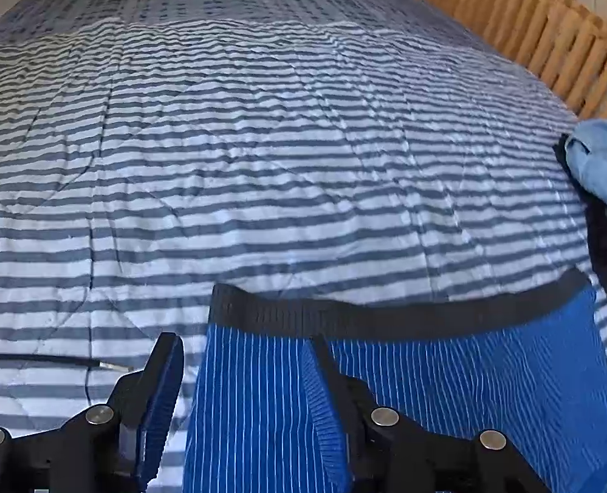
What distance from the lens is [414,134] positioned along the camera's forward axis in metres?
0.43

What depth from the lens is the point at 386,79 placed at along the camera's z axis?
1.697 ft

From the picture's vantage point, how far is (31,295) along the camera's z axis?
219 mm

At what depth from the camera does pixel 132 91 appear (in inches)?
15.44

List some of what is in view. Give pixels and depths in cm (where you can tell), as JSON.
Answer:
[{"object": "wooden slatted rail", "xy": [545, 20]}, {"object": "striped bed cover", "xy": [241, 147], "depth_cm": 35.9}, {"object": "thin black cable", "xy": [40, 357]}]

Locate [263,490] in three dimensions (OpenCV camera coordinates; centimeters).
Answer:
(-1.7, 13.9, 18.0)

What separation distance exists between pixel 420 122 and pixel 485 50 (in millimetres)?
653

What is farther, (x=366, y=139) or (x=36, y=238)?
(x=366, y=139)

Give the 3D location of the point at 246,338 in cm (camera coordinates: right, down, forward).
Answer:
(-3.5, 5.8, 23.0)

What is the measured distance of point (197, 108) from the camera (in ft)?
1.27

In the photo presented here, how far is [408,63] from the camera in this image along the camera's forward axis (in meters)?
0.58

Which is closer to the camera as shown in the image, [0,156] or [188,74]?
[0,156]

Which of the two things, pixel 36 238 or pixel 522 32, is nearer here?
pixel 36 238

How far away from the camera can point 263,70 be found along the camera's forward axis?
0.47 meters

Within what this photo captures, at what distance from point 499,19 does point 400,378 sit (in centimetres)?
115.6

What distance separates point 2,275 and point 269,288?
0.693 feet

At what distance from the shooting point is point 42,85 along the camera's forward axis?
1.252ft

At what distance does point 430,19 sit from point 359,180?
891mm
